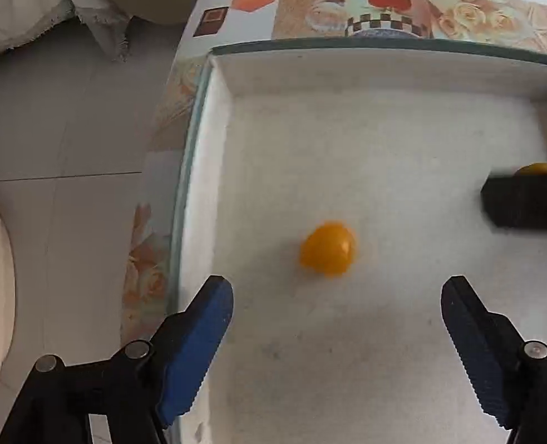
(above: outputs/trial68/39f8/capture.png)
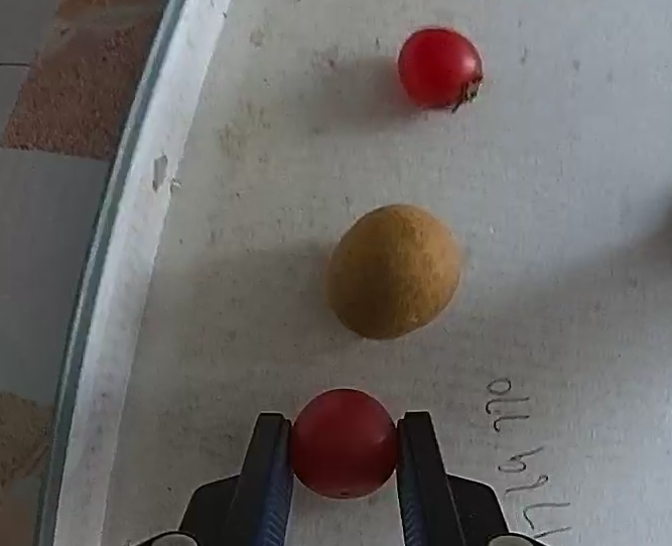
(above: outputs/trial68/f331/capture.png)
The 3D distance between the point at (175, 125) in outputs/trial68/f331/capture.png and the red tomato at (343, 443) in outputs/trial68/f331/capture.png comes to 80 mm.
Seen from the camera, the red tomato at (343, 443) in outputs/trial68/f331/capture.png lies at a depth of 107 mm.
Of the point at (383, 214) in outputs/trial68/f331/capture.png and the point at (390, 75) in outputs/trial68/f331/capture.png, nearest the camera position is the point at (383, 214) in outputs/trial68/f331/capture.png.
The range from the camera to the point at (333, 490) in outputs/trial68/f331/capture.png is 110 mm.
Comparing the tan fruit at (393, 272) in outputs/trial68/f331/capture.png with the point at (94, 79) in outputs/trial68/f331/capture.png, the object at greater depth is the point at (94, 79) in outputs/trial68/f331/capture.png.
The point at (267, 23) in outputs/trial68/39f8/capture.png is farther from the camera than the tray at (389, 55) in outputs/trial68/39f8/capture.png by 50 mm.
